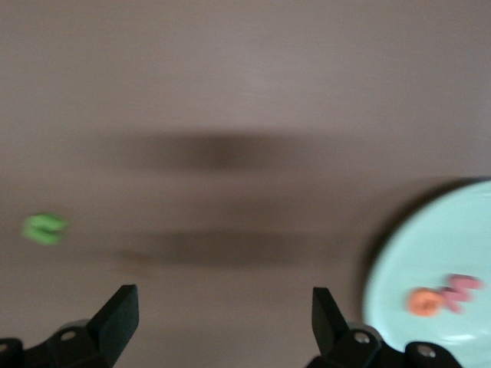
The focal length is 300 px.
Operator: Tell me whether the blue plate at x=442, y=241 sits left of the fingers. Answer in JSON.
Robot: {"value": false}
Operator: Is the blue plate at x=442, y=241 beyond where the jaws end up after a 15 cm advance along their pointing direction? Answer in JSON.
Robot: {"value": false}
